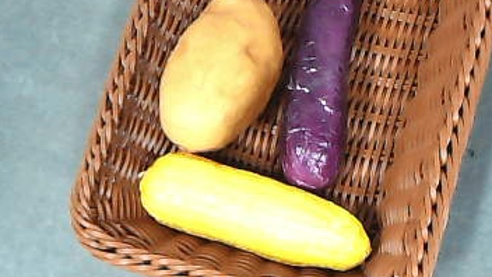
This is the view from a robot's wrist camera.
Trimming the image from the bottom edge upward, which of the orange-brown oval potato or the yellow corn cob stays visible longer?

the orange-brown oval potato

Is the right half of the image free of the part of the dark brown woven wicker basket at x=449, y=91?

no

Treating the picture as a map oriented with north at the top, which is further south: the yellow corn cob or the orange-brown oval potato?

the yellow corn cob

